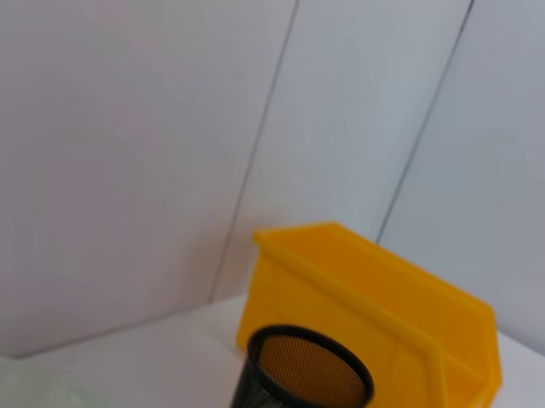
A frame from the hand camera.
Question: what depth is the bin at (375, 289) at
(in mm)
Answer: About 544 mm.

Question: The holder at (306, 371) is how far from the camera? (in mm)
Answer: About 370 mm.

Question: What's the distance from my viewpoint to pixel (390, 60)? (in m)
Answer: About 0.66 m.

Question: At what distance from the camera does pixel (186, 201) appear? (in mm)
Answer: About 466 mm.

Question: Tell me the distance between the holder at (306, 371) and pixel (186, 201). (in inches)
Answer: About 7 in.

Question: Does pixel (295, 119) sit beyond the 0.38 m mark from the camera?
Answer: Yep.

